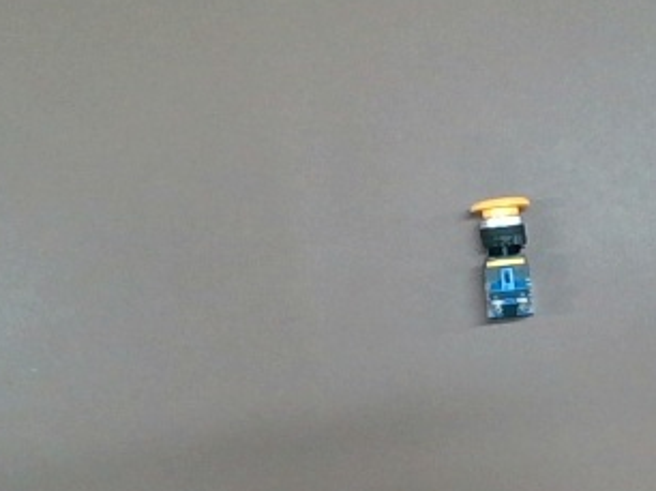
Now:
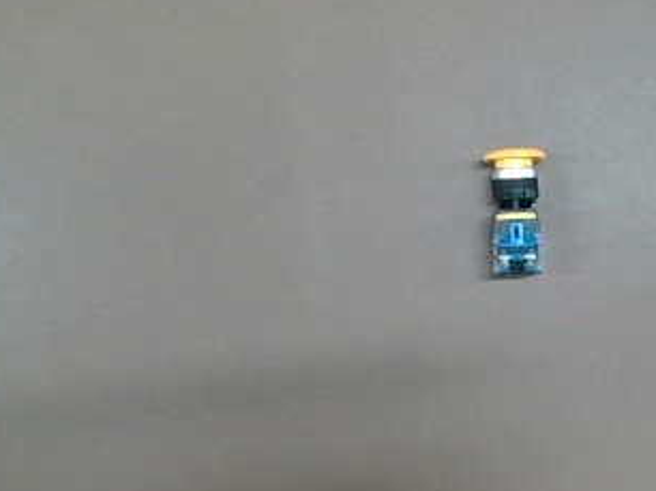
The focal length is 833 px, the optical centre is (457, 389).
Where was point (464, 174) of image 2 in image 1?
[453, 225]
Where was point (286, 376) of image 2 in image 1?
[293, 430]
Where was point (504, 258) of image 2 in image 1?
[497, 303]
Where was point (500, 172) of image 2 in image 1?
[488, 221]
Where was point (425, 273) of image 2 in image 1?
[422, 322]
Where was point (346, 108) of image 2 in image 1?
[336, 170]
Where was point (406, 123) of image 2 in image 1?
[394, 180]
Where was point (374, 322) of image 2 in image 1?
[375, 373]
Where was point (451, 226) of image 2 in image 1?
[444, 275]
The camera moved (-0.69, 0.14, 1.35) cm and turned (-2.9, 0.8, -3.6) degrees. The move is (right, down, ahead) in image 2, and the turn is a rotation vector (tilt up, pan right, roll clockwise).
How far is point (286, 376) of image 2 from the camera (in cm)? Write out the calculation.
Same point in image 1: (293, 430)
Lens distortion: small
Without the rotation = (293, 430) rotated by (2.9, -0.8, 3.6) degrees = (280, 377)
Parallax in x = 280 - 286 = -6 px, too small to triangulate
Depth by eye ≈ 57.0 cm
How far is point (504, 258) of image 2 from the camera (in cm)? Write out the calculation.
Same point in image 1: (497, 303)
Lens distortion: small
Without the rotation = (497, 303) rotated by (2.9, -0.8, 3.6) degrees = (492, 263)
Parallax in x = 492 - 504 = -12 px
Pixels from centre = 492 - 457 = 35 px
Depth = (focal length × move right - pixels from centre × move ahead) / parallax = (833 × (-0.69) - 35 × 1.35) / (-12) = (-574.77 - 47.25) / (-12) = -622.02 / (-12) = 51.8 cm
